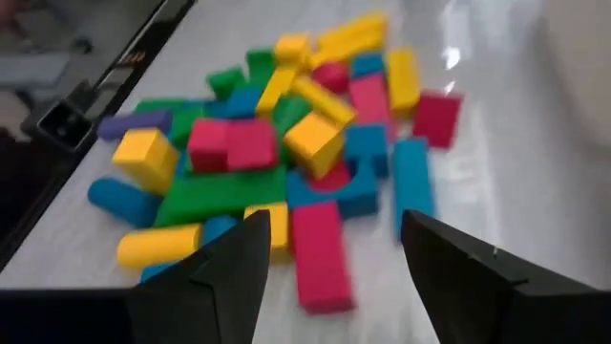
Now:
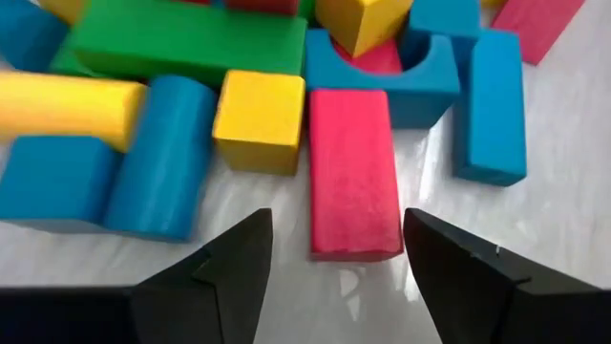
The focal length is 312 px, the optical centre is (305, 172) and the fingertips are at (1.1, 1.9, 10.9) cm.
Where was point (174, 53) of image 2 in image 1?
[216, 204]
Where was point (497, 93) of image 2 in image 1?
[412, 181]
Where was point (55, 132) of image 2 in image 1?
[160, 260]
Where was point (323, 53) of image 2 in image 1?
[295, 186]
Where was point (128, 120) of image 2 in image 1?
[196, 246]
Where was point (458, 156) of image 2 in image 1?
[395, 227]
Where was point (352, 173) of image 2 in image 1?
[320, 252]
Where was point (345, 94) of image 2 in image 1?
[310, 207]
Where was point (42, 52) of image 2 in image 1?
[149, 215]
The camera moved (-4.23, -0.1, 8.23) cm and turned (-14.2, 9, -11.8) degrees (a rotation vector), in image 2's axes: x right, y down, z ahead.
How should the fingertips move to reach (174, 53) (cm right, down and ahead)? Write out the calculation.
Same point in image 1: (216, 204)
Lens distortion: small
Without the rotation = (216, 204) rotated by (14.2, -9, 11.8) degrees = (162, 100)
Shift in y = 100 - 53 = 47 px
Pixels from centre = 100 - 172 = -72 px
Depth = (focal length · move down - pixels from centre · move ahead) / shift = (312 · (-0.1) - (-72) · 8.23) / 47 = (-31.2 - (-592.56)) / 47 = 561.36 / 47 = 11.9 cm
Right of the camera = (x - centre x) · depth / focal length = (174 - 305) · 11.9 / 312 = -5.0 cm
Down from the camera = (y - centre y) · depth / focal length = (53 - 172) · 11.9 / 312 = -4.5 cm
From the fingertips = (right, down, depth) - fingertips = (-5.0, -4.5, 11.9) - (1.1, 1.9, 10.9) = (-6.1, -6.4, 1.0) cm
Would closing now pinch that exact spot? no
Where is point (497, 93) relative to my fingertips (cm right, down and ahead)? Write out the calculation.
Same point in image 1: (412, 181)
Lens distortion: small
Without the rotation = (412, 181) rotated by (14.2, -9, 11.8) degrees = (365, 121)
Shift in x = 365 - 497 = -132 px
Pixels from centre = 365 - 305 = 60 px
Depth = (focal length · move right - pixels from centre · move ahead) / shift = (312 · (-4.23) - 60 · 8.23) / (-132) = (-1319.76 - 493.8) / (-132) = -1813.56 / (-132) = 13.7 cm
Right of the camera ≈ 8.6 cm
Down from the camera ≈ -3.5 cm
From the fingertips = (right, down, depth) - fingertips = (8.6, -3.5, 13.7) - (1.1, 1.9, 10.9) = (7.5, -5.4, 2.8) cm
Would closing now pinch that exact spot? no
